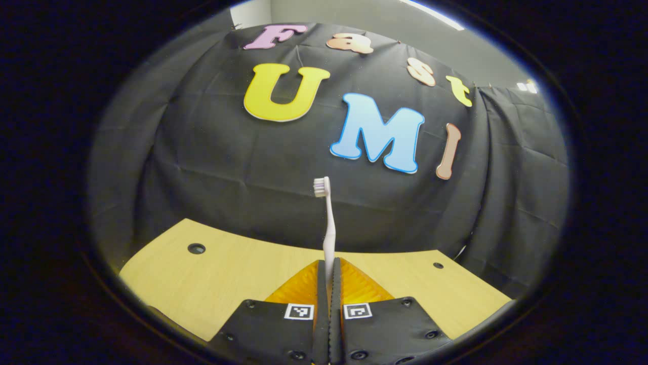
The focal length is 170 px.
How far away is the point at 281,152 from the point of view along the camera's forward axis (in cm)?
56.8

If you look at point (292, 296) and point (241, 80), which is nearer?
point (292, 296)

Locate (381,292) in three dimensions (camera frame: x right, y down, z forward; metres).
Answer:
(0.035, 0.074, 0.077)

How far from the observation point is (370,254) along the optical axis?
579 millimetres

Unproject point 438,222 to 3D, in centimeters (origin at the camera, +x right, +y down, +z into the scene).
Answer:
(54.8, 18.9, 63.3)

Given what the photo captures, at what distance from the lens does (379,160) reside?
2.032 ft

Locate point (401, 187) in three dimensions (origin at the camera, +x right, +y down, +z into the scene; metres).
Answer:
(0.334, -0.004, 0.655)

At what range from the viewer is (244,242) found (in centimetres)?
49.2

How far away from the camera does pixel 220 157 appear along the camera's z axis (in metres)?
0.536

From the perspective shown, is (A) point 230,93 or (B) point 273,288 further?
(A) point 230,93

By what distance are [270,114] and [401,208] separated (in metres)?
0.708

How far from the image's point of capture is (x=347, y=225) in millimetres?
655

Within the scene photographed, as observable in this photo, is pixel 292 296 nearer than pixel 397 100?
Yes

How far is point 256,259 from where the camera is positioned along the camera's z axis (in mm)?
417

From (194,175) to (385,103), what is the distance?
88.1 cm

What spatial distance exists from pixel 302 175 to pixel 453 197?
2.342ft

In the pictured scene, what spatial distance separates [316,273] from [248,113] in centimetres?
64.3

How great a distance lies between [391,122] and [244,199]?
27.45 inches

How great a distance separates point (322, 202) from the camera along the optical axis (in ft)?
2.057

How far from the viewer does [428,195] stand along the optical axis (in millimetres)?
655

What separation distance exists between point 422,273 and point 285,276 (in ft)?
1.582

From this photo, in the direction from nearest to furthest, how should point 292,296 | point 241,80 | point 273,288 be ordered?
1. point 292,296
2. point 273,288
3. point 241,80

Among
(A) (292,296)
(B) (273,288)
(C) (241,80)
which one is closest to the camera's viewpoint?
(A) (292,296)
